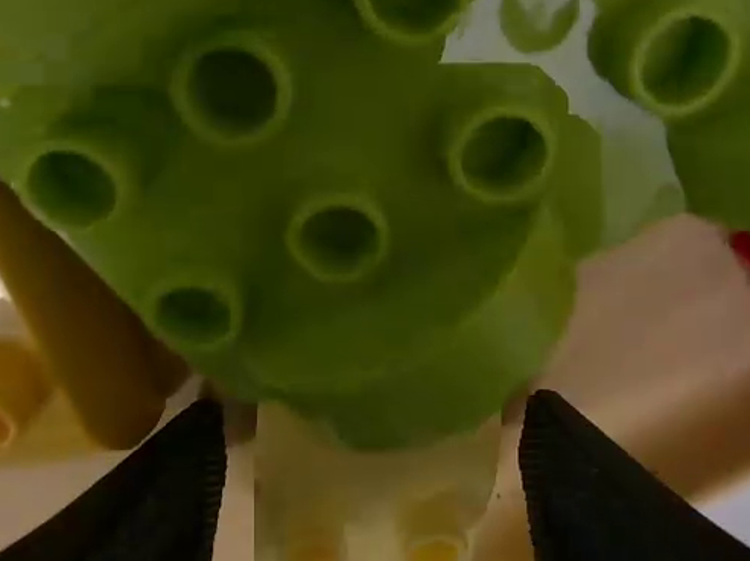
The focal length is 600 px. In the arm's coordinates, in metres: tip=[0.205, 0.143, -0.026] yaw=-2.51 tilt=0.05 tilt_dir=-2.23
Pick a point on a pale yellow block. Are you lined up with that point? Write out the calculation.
Pale yellow block: at (376, 479)
Going straight down, the gripper lands at: (376, 427)
Offset right in the picture: about -0.001 m
Offset up in the picture: about 0.000 m
Picture right, in the arm's axes = (cos(yaw), sin(yaw)) = (cos(-2.51), sin(-2.51)) = (-0.807, -0.590)
Picture up, in the arm's axes = (-sin(yaw), cos(yaw)) = (0.590, -0.807)
Move = offset right * picture right + offset up * picture up = -0.001 * (-0.807, -0.590) + 0.000 * (0.590, -0.807) = (0.001, 0.001) m
Goal = tip + move = (0.205, 0.143) + (0.001, 0.001) = (0.206, 0.144) m
Length of the move = sqrt(0.001^2 + 0.001^2) = 0.001 m
Lined up (within 0.02 m)? 0.001 < 0.02, so yes
